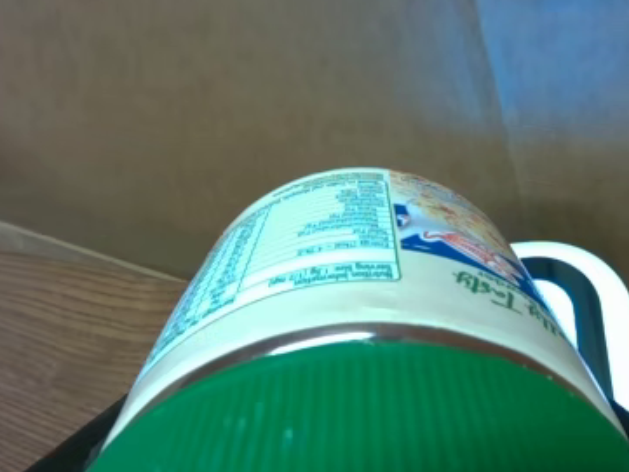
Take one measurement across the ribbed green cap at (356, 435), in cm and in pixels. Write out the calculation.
Physical size ≈ 5.7 cm
Endpoints: (121, 435), (621, 435)
Size in the image = 621 - 121 = 500 px
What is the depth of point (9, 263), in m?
0.451
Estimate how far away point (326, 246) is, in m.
0.080
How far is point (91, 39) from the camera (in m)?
0.244
